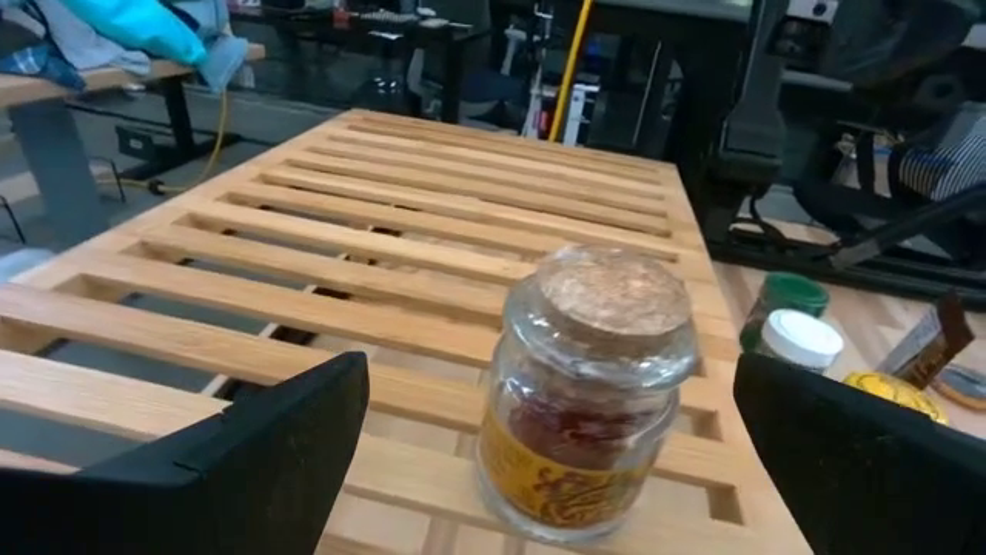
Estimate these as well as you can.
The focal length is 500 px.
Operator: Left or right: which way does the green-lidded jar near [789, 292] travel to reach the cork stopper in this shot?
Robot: Left
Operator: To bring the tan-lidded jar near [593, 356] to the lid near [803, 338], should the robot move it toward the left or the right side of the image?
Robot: Right
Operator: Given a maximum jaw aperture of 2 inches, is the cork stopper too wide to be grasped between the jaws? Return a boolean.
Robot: False
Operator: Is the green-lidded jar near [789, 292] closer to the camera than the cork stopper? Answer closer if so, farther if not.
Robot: Farther
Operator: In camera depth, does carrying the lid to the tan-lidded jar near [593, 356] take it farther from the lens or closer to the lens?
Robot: Closer
